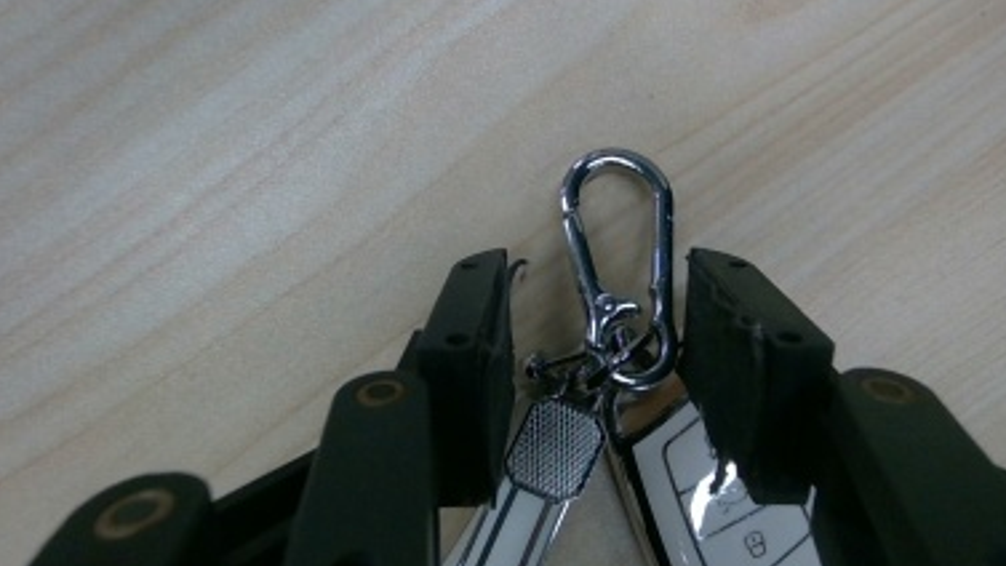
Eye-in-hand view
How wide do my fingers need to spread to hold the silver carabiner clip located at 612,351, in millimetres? 16
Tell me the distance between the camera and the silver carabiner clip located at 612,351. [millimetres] 92
